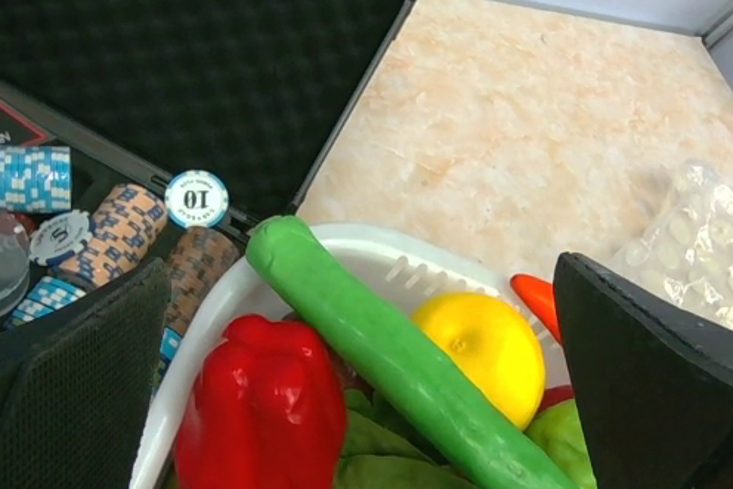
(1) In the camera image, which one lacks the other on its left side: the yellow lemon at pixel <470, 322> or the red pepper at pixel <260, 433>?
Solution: The red pepper.
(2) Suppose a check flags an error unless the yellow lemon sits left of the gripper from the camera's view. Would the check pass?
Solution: No.
